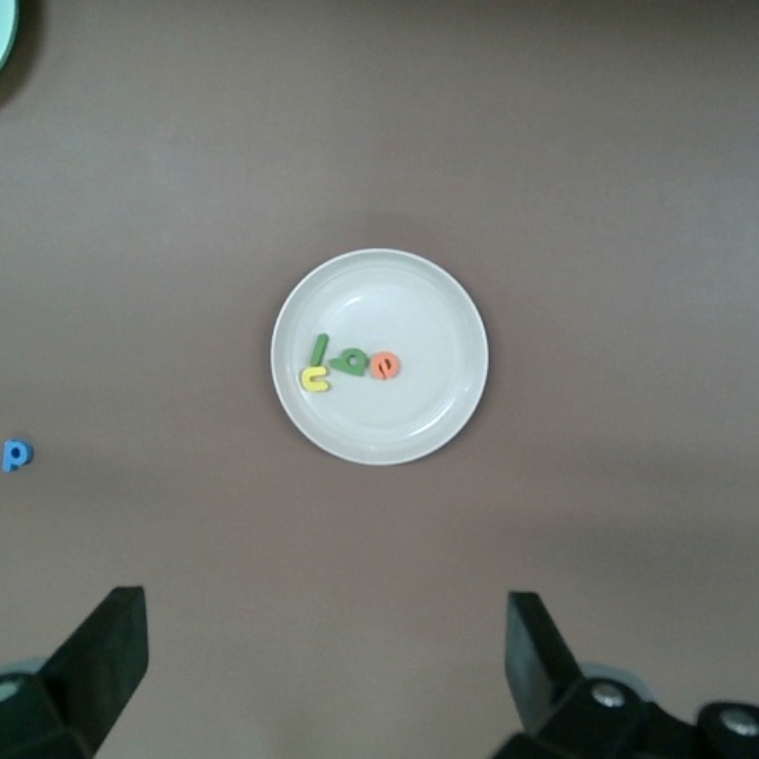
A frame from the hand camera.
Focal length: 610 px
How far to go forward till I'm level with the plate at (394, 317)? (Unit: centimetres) 42.0 cm
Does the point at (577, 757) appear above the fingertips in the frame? no
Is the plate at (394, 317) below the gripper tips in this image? no
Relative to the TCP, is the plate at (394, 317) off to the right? yes
